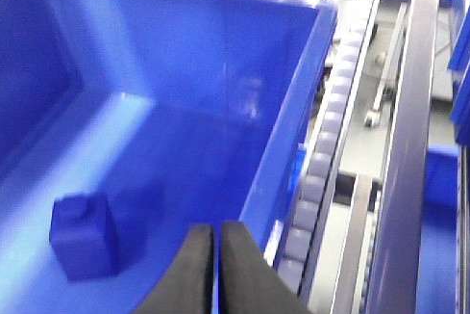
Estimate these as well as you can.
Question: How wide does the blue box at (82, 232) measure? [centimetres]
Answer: The real-world width of the blue box at (82, 232) is close to 5.7 centimetres.

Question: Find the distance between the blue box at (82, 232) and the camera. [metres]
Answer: The z-distance from the camera to the blue box at (82, 232) is 0.395 metres.

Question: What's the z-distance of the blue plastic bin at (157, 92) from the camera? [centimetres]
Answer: The distance between the lens and the blue plastic bin at (157, 92) is 60.4 centimetres.

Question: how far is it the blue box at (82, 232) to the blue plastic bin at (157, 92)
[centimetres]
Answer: The blue box at (82, 232) and the blue plastic bin at (157, 92) sit about 25.3 centimetres from each other.

